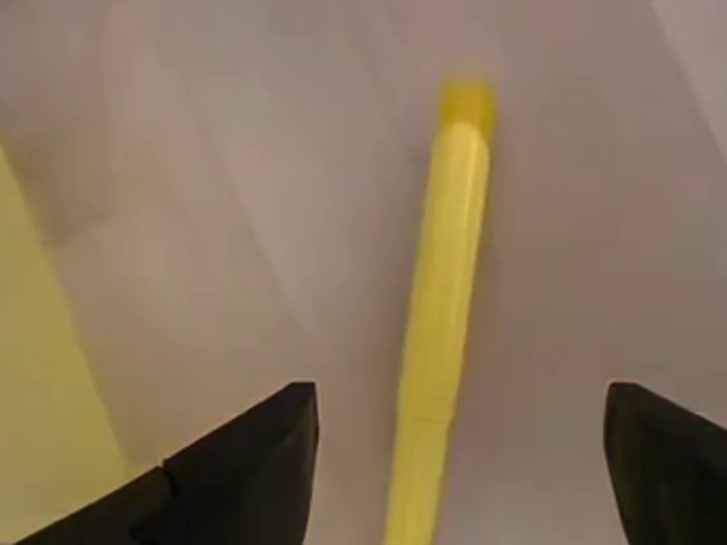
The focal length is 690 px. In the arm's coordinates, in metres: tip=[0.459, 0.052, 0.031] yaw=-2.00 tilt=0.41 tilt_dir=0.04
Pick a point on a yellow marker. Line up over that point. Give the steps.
Yellow marker: pixel (435, 328)
Spot straight below the gripper: (485, 386)
Error right in the picture: about -0.009 m
Error up in the picture: about 0.012 m
Picture right, in the arm's axes = (cos(yaw), sin(yaw)) = (cos(-2.00), sin(-2.00)) = (-0.416, -0.909)
Picture up, in the arm's axes = (-sin(yaw), cos(yaw)) = (0.909, -0.416)
Move = error right * picture right + error up * picture up = -0.009 * (-0.416, -0.909) + 0.012 * (0.909, -0.416) = (0.015, 0.003) m
New position = tip + move = (0.459, 0.052) + (0.015, 0.003) = (0.474, 0.055) m
Length of the move = sqrt(0.015^2 + 0.003^2) = 0.015 m
Already lined up (within 0.02 m)? 0.015 < 0.02, so yes
